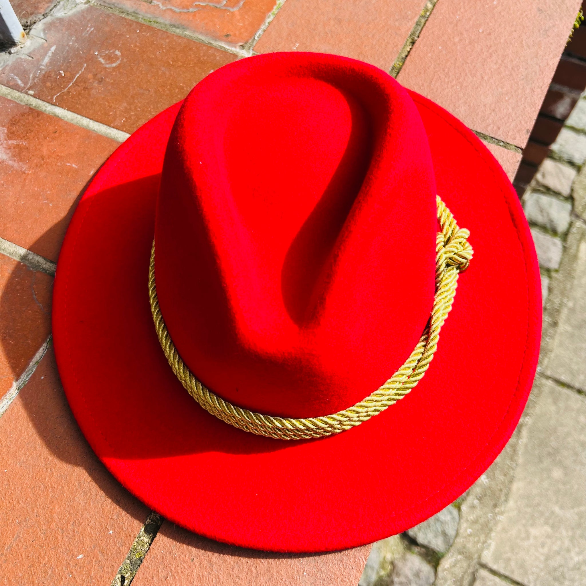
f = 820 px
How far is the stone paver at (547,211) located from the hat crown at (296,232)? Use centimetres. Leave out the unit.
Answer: 75.4
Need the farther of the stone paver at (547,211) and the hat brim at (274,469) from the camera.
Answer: stone paver
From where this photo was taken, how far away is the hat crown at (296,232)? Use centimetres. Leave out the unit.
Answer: 52.3
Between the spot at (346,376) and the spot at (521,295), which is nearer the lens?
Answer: spot at (346,376)
